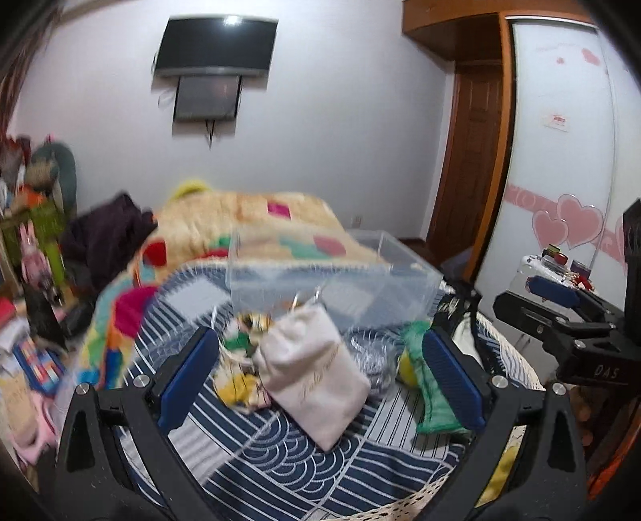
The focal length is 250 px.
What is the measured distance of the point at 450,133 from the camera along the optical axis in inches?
75.29

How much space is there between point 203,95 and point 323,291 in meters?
1.475

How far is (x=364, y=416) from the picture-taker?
0.604 ft

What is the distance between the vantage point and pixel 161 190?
1.296m

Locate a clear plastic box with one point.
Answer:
(332,281)

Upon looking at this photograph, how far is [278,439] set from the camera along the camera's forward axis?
15.4cm

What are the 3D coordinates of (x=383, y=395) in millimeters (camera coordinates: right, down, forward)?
(59, 128, 202)

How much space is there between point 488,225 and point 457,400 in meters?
1.423

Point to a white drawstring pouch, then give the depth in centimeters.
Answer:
(316, 372), 17.7 centimeters

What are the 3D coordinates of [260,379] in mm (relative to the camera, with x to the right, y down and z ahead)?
(-51, 103, 189)

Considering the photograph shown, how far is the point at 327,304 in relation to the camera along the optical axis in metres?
0.261

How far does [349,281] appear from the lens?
0.253 metres

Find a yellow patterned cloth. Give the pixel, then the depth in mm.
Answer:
(240,384), 182 mm

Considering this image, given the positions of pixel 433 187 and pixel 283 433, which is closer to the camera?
pixel 283 433

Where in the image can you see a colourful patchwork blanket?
(248, 224)

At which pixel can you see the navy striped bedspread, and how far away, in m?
(280, 461), 0.134 m

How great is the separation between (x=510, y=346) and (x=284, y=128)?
5.396ft

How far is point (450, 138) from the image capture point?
1921mm

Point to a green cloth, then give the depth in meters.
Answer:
[425, 380], 0.173 meters

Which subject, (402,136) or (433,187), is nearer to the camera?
(402,136)

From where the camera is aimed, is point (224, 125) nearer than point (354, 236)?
No

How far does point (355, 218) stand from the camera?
2044 millimetres

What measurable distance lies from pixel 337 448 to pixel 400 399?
82 mm
